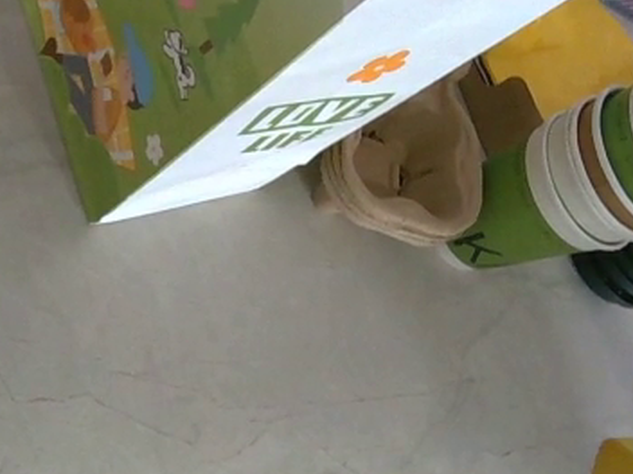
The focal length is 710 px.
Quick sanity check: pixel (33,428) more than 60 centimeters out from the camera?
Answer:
No.
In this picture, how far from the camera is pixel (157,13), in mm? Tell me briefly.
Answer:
The camera sees pixel (157,13) at a depth of 272 millimeters.
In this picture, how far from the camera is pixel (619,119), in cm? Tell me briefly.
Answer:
Along the camera's viewing axis, pixel (619,119) is 38.6 centimeters out.
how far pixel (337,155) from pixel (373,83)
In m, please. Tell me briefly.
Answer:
A string stretched from pixel (337,155) to pixel (373,83) would measure 0.114 meters.
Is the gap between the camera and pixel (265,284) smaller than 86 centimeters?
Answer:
Yes.
